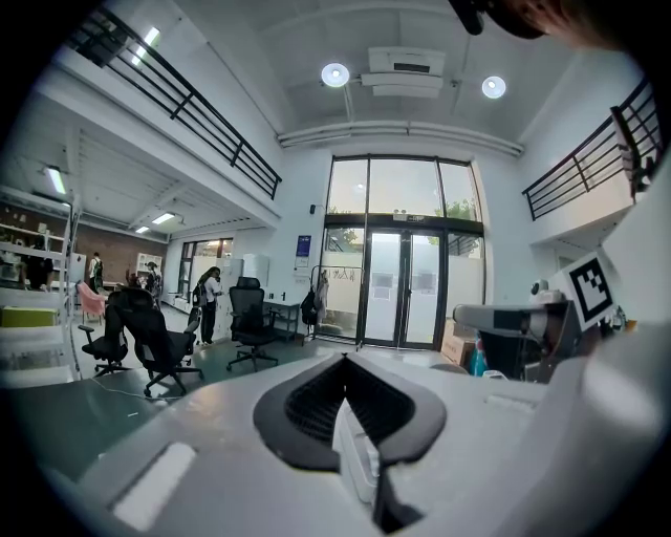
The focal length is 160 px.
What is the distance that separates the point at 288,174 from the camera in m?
3.29

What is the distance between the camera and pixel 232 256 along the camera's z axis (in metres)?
3.42

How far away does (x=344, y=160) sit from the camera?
3321 millimetres

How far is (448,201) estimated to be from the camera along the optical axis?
2.77 m

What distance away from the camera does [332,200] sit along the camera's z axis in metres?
3.27

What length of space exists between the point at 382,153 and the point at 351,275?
2.95 metres

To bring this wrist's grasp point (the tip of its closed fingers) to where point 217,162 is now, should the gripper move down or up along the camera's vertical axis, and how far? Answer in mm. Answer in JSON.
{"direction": "up", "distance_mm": 1530}

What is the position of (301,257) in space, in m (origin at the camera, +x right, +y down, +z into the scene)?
(-0.742, -0.297, 3.022)

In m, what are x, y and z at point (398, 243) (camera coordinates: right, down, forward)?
(1.146, -0.558, 2.914)

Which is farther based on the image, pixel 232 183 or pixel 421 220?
pixel 421 220

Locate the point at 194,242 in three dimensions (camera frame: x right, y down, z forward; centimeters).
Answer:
(-477.8, -98.9, 408.8)

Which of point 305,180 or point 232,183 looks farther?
point 305,180

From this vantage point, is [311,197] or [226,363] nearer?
[226,363]

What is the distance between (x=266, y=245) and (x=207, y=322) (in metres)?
1.91

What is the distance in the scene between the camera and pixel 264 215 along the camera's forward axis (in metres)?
2.79

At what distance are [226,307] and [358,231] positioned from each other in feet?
10.22

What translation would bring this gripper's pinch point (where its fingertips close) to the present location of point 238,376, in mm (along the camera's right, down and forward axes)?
(-1178, 1146, 1345)

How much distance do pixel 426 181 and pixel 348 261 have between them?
7.993 feet

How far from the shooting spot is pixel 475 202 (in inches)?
104.06

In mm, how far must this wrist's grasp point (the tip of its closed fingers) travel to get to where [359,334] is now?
3014

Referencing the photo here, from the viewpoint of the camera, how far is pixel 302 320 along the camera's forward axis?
278.5 cm

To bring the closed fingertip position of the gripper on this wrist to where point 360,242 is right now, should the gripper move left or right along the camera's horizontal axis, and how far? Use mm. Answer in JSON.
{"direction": "right", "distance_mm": 399}

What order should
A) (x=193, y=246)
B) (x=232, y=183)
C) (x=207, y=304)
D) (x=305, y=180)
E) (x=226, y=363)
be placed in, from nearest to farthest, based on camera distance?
(x=226, y=363)
(x=232, y=183)
(x=207, y=304)
(x=305, y=180)
(x=193, y=246)

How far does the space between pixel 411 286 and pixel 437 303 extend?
60.4 cm

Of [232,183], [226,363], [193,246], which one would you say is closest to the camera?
[226,363]

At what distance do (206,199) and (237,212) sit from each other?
75.0cm

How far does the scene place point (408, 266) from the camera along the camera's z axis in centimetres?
284.5
